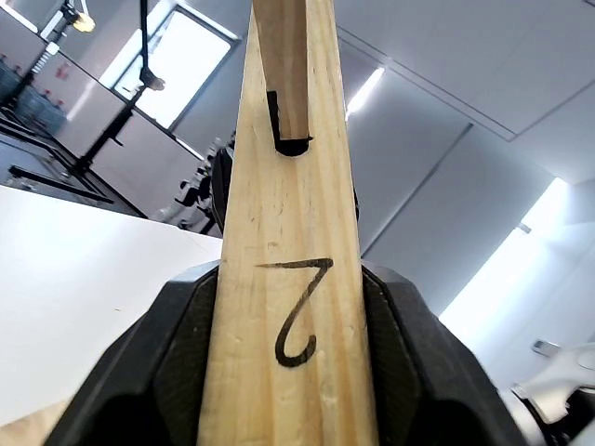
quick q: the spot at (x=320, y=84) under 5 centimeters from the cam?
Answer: No
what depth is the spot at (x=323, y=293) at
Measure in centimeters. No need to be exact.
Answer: Approximately 8 centimeters.
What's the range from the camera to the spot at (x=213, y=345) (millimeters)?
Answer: 75 millimeters, roughly.
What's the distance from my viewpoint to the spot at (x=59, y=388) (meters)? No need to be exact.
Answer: Approximately 0.23 meters.
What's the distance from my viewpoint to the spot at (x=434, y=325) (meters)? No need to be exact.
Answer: About 0.06 meters.
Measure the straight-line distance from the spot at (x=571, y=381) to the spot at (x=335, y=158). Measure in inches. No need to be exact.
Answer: Straight line: 13 inches.
